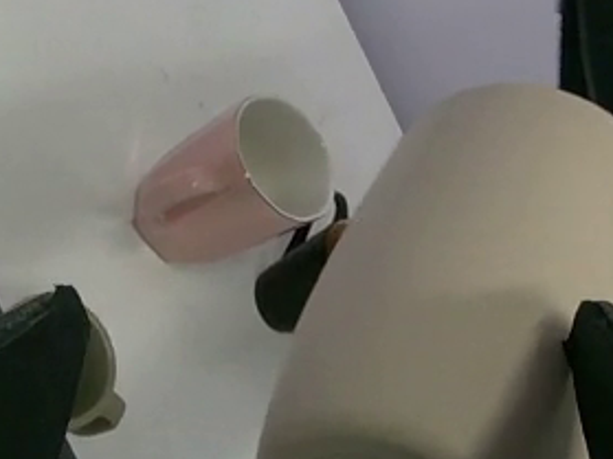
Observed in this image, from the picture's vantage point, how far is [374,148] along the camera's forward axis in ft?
2.665

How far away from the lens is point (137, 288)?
541 millimetres

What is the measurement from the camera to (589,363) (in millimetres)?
137

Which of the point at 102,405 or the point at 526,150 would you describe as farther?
the point at 102,405

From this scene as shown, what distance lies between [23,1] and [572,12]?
0.407 metres

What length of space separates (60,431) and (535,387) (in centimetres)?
7.9

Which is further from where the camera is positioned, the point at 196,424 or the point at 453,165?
the point at 196,424

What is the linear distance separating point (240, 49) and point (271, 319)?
0.233 m

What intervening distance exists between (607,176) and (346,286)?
0.063m

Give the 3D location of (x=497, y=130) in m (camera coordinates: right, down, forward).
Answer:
(0.041, -0.021, 0.180)

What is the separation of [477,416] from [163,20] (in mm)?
561

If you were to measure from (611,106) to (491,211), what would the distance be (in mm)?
81

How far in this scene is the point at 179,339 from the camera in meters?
0.554

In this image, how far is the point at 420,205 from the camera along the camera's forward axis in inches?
6.62

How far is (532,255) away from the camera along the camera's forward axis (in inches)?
6.16

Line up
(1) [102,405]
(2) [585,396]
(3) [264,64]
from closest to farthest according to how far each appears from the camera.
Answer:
(2) [585,396]
(1) [102,405]
(3) [264,64]

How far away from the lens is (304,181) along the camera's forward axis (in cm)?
53.1

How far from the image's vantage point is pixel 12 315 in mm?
132

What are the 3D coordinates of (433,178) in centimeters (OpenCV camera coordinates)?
(2.6, -1.0, 17.3)

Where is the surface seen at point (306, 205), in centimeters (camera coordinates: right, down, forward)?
(0.1, -1.5, 51.7)

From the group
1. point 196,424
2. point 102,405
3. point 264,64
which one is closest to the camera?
point 102,405

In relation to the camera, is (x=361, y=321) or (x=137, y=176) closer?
(x=361, y=321)

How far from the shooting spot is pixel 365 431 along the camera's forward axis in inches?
5.38
